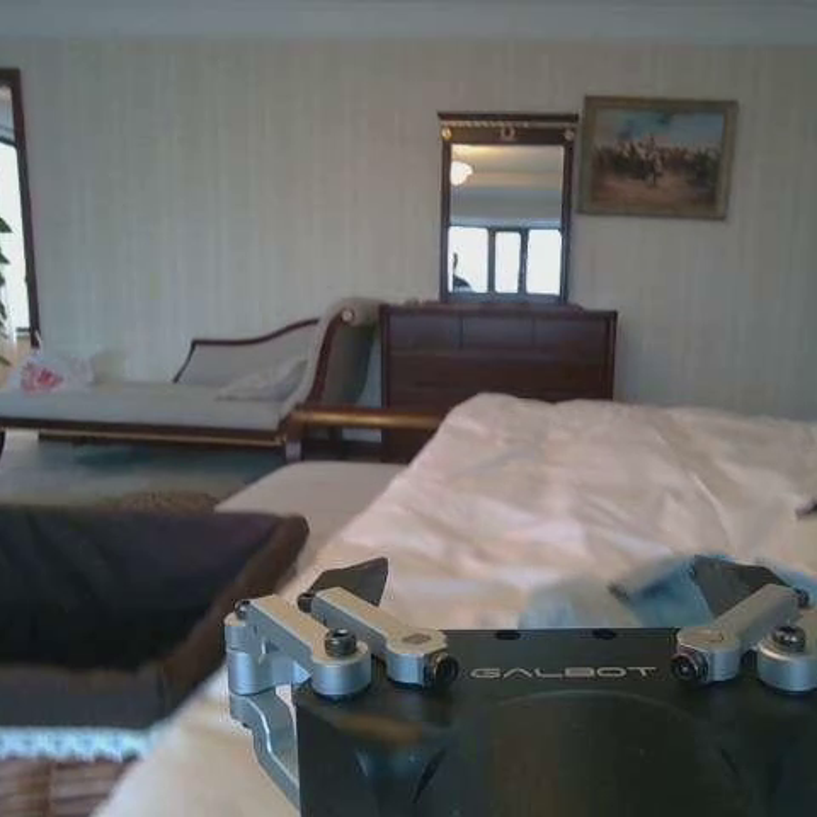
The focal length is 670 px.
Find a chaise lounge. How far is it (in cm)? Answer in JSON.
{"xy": [194, 409], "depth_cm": 311.0}
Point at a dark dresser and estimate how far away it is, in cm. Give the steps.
Pixel: (448, 353)
Opposite edges: (382, 357), (613, 357)
Size in the image = 613 - 382 = 231 px
Real size ≈ 112.6 cm
Distance = focal length × real size / size in the image = 670 × 112.6 / 231 = 326.6 cm
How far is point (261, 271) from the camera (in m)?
3.711
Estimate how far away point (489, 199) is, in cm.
358.1
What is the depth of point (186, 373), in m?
3.706
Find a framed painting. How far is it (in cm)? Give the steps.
Pixel: (657, 154)
Opposite edges: (583, 154), (733, 160)
Size in the image = √((733 - 583)² + (160 - 154)²) = 150 px
Real size ≈ 78.8 cm
Distance = focal length × real size / size in the image = 670 × 78.8 / 150 = 352.0 cm
